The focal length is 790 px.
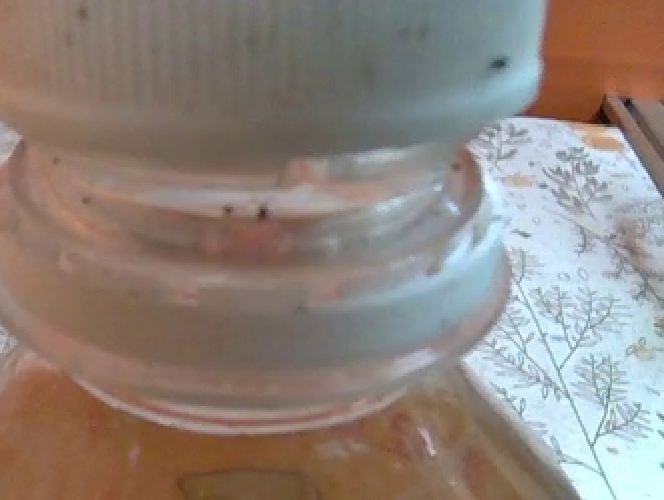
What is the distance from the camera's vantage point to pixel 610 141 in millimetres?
565

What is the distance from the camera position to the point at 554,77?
0.636 metres

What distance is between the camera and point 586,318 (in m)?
0.362

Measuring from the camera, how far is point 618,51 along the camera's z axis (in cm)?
62.5

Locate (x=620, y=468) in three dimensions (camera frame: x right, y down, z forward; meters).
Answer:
(0.097, 0.075, 0.279)

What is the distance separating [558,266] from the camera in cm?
40.2

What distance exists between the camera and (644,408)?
310 millimetres

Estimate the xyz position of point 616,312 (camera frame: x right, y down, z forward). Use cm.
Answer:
(12.6, 2.8, 37.0)

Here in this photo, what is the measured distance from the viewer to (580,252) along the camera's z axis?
1.370 ft

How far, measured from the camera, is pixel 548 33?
0.619 meters

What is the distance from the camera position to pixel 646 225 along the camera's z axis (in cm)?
45.1
